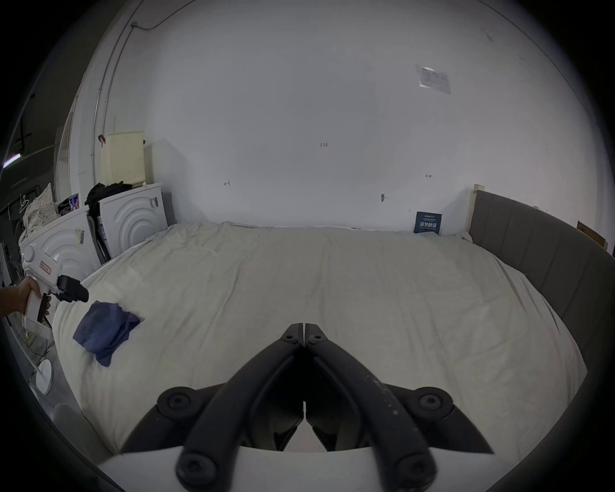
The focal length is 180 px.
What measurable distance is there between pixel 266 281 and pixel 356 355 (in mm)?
328

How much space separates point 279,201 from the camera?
108.6 centimetres

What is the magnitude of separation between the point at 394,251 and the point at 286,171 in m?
0.738

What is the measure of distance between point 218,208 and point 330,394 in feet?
4.421

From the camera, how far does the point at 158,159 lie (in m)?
1.130

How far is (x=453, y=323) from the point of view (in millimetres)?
321

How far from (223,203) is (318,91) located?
0.952m

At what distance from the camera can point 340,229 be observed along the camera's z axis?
38.11 inches

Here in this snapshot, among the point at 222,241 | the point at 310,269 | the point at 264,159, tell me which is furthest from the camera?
the point at 264,159

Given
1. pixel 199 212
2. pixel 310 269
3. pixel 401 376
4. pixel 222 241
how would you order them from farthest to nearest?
pixel 199 212 → pixel 222 241 → pixel 310 269 → pixel 401 376

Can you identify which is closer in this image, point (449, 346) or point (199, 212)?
point (449, 346)

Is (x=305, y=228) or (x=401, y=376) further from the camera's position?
(x=305, y=228)

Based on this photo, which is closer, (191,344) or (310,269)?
(191,344)

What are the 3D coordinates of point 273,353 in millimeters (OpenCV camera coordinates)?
(-16, 50, 75)

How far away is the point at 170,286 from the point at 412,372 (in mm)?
676

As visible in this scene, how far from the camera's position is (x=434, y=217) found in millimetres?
927

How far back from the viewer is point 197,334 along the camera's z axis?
322 millimetres

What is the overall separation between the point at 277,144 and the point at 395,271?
3.002 ft

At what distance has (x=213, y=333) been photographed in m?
0.334

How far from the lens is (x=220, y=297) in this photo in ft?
1.450

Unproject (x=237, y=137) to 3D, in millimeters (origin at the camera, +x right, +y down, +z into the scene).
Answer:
(-444, -694, 968)

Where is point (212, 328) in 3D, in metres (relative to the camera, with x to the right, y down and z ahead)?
(-0.213, 0.183, 0.344)

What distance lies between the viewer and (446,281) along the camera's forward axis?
470 mm
